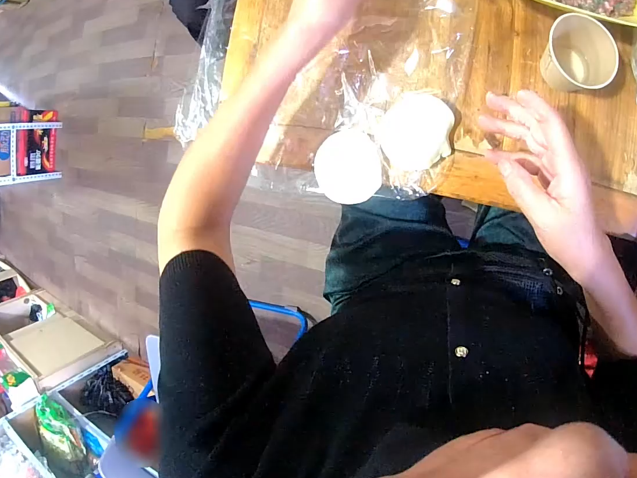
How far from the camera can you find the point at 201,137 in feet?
1.049

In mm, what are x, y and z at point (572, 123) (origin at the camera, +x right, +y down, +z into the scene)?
(280, -126, 307)

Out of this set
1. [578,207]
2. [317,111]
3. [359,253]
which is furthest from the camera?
[359,253]

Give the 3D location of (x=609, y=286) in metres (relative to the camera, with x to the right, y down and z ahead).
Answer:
(0.248, 0.043, 0.229)

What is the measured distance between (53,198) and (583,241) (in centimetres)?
233.8

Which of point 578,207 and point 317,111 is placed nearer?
point 578,207

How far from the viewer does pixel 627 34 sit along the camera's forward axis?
9.73 inches

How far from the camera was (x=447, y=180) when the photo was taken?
376mm

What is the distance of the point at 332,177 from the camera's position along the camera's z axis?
0.408 meters

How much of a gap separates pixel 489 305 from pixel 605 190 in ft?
0.652

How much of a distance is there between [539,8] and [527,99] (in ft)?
0.664

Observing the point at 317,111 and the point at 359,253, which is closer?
the point at 317,111

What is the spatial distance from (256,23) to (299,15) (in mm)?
182

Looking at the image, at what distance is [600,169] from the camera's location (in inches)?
11.92

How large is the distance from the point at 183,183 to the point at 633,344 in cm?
48.2

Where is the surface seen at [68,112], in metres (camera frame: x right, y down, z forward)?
(-1.423, -0.696, 1.568)

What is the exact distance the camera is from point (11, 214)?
196.9cm

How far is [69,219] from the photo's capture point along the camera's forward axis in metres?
1.658

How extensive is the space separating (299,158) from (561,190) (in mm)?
304

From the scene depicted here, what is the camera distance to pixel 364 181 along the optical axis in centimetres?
39.5

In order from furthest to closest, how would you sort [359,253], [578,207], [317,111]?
[359,253] > [317,111] > [578,207]

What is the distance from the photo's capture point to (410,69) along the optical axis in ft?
1.184
